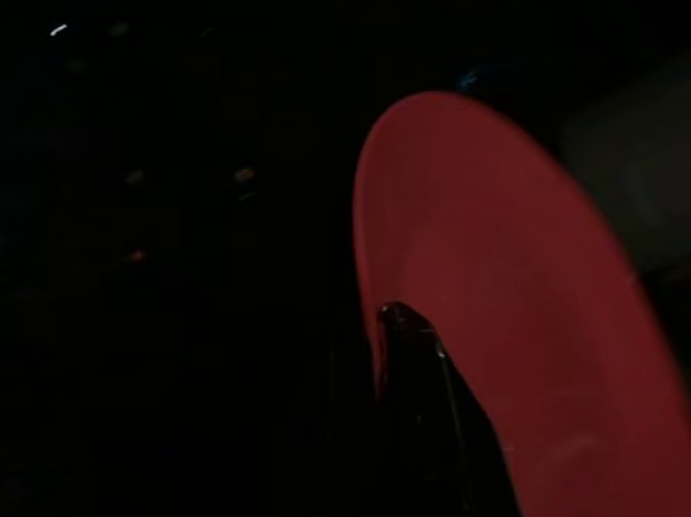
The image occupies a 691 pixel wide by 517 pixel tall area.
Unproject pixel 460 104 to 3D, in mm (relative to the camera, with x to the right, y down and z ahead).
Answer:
(37, -50, 162)

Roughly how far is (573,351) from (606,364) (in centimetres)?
1.4

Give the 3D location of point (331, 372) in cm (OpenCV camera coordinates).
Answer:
(-0.2, 1.8, 7.7)

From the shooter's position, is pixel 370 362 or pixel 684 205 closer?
pixel 370 362

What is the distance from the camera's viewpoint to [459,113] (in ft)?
0.536

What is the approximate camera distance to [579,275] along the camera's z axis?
0.660 ft

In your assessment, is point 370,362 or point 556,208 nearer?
point 370,362

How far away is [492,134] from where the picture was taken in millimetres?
179

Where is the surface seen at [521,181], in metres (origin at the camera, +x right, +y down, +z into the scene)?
(0.068, -0.030, 0.192)

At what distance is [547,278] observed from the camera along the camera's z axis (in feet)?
0.660

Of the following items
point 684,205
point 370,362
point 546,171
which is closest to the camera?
point 370,362

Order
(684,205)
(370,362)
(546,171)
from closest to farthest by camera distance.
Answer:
1. (370,362)
2. (546,171)
3. (684,205)

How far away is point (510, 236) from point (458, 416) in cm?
13.8

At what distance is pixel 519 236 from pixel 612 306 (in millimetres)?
49

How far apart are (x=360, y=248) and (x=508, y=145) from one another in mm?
105

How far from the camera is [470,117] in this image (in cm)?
16.9

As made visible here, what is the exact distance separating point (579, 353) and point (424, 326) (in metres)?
0.139

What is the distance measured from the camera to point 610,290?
202 mm

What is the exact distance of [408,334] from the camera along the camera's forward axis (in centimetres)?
8.7

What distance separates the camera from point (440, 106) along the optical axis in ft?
0.502

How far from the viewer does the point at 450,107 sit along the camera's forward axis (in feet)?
0.519

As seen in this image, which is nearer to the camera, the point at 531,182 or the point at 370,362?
the point at 370,362

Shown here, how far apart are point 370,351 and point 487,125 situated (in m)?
0.122
